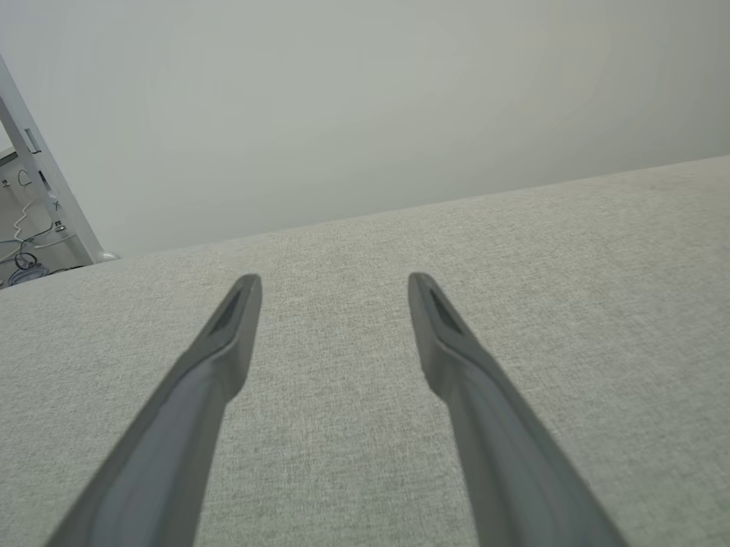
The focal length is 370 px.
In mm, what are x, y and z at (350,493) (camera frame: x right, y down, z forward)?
(-6, 86, 147)

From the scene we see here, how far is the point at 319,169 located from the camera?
0.55 metres

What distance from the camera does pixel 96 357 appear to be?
0.21m

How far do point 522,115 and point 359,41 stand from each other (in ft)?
0.86

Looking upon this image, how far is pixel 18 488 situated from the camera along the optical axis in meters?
0.15

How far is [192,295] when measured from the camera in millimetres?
259

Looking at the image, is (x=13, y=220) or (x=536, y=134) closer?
(x=536, y=134)

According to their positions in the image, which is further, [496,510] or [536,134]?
[536,134]

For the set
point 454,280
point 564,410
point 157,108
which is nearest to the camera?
point 564,410

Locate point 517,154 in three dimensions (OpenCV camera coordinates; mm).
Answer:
(234, -185, 595)

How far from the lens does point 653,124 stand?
23.83 inches

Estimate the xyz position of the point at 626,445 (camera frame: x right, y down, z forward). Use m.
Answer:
(0.102, 0.068, 0.156)

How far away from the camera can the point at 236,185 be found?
544mm

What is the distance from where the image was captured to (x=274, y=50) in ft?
1.47

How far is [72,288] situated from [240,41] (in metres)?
0.35

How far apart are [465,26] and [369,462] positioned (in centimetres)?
52.2

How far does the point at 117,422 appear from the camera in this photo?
176mm

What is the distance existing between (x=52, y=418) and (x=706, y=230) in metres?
0.43

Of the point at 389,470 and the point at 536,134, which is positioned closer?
the point at 389,470

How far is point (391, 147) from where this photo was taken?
1.810 ft

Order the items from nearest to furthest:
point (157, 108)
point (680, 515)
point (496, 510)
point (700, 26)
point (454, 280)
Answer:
point (496, 510) < point (680, 515) < point (454, 280) < point (157, 108) < point (700, 26)

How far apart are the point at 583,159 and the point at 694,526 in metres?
0.60

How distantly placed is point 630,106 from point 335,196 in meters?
0.46
